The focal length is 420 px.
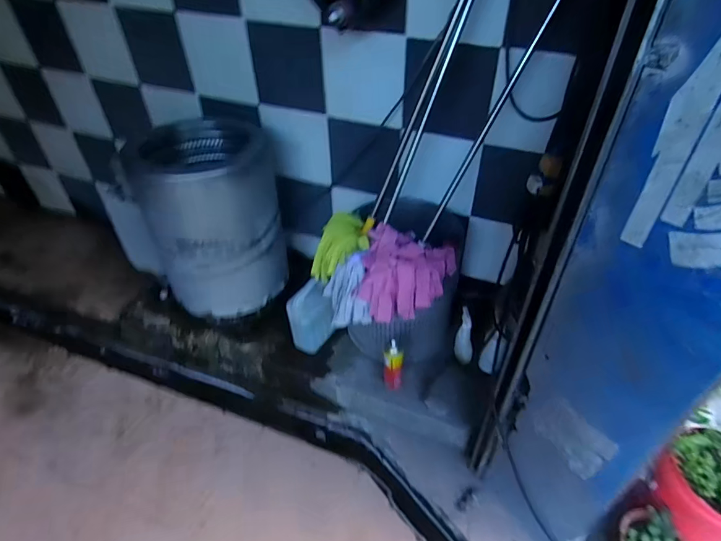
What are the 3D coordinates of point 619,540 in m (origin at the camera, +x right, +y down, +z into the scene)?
(0.855, 0.889, 1.318)

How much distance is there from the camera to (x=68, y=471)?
1571 millimetres

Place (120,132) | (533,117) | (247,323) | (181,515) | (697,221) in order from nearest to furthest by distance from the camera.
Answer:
(697,221)
(533,117)
(181,515)
(247,323)
(120,132)

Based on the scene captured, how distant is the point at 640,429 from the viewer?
901mm

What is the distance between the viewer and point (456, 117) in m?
1.342

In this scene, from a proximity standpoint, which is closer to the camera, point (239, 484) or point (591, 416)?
point (591, 416)

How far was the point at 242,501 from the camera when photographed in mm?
1456

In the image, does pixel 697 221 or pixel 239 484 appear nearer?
pixel 697 221

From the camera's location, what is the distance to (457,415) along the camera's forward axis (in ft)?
5.055

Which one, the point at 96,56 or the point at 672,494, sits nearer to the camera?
the point at 672,494

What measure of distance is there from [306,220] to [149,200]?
0.652m

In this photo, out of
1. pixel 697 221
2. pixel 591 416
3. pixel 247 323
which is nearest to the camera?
pixel 697 221

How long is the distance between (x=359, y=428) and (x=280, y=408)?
35.4 cm

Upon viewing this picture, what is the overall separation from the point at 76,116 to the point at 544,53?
2.296 m

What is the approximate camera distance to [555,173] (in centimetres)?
103.1

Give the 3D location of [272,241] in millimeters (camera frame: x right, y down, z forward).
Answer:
(-358, -120, 1762)

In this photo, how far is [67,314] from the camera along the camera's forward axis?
7.304ft

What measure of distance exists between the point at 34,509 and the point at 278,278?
3.721ft

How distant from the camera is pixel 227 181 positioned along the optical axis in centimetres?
149.7

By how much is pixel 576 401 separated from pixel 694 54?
2.483 feet

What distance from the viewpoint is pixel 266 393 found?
70.62 inches

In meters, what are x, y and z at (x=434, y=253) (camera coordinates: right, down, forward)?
(0.258, -0.060, 1.430)

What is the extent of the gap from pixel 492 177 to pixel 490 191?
66mm
